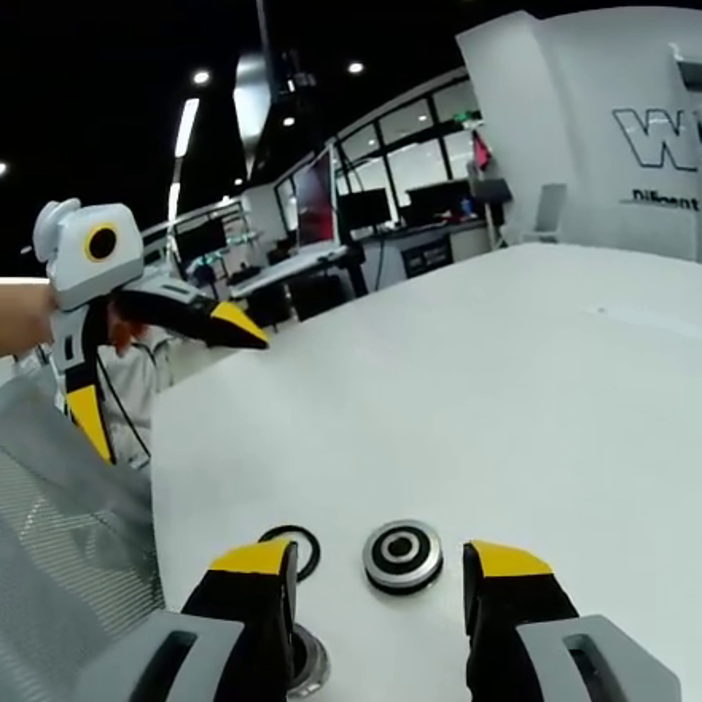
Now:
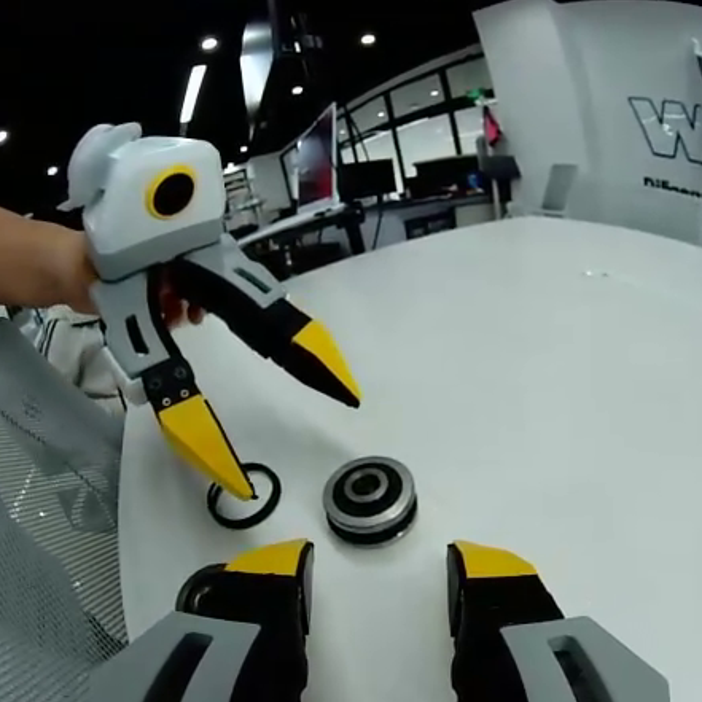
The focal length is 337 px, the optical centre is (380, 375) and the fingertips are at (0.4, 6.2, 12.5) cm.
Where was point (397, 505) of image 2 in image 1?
[427, 563]
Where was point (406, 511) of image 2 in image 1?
[435, 567]
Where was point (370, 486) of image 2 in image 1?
[403, 548]
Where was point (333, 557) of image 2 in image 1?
[372, 605]
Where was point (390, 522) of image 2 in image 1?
[422, 577]
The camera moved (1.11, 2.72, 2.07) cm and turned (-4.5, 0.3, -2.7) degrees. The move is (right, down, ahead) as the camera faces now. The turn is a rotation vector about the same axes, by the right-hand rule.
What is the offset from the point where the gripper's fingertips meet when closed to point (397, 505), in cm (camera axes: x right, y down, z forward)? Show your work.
Match in image 1: (427, 563)
Lens distortion: too large to triangulate
Estimated depth ≈ 13.2 cm
Right of the camera ≈ 0.7 cm
Down from the camera ≈ 5.4 cm
From the fingertips = (right, down, depth) − fingertips = (0.7, 5.4, 13.2) − (0.4, 6.2, 12.5) = (0.3, -0.8, 0.7) cm
Would the fingertips close on that exact spot? maybe
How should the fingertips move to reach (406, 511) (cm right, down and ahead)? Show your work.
Match in image 1: (435, 567)
Lens distortion: too large to triangulate
Estimated depth ≈ 13.3 cm
Right of the camera ≈ 1.1 cm
Down from the camera ≈ 5.7 cm
From the fingertips = (right, down, depth) − fingertips = (1.1, 5.7, 13.3) − (0.4, 6.2, 12.5) = (0.7, -0.5, 0.8) cm
Would the fingertips close on that exact spot? maybe
